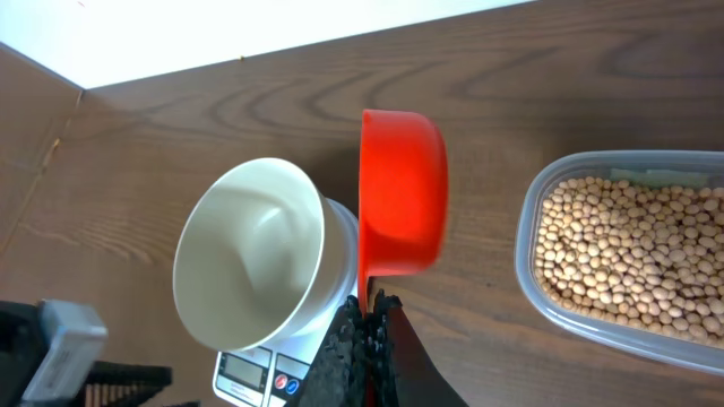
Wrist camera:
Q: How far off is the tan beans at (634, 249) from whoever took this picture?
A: 22.5 centimetres.
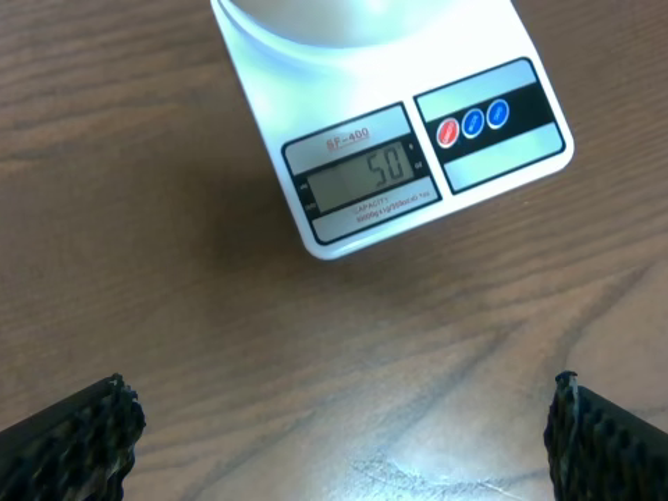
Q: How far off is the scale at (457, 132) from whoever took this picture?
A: 23.2 centimetres.
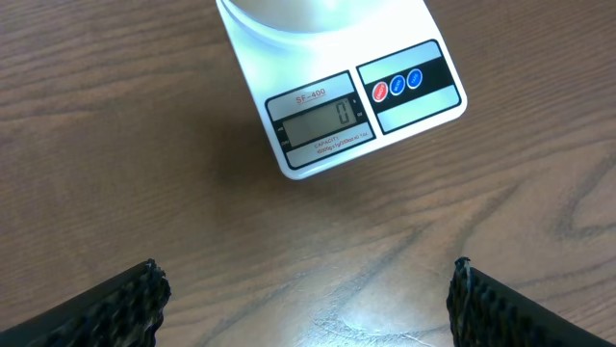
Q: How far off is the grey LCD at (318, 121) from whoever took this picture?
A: 22.8 centimetres.
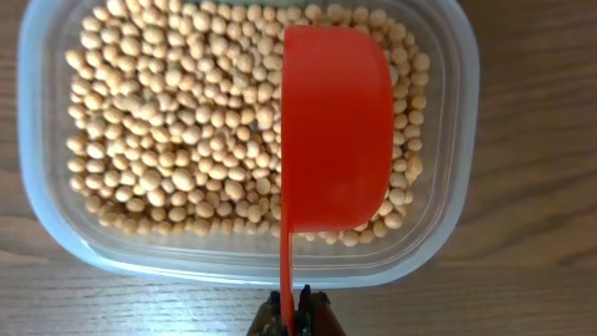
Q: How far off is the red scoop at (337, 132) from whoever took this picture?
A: 9.7 centimetres.
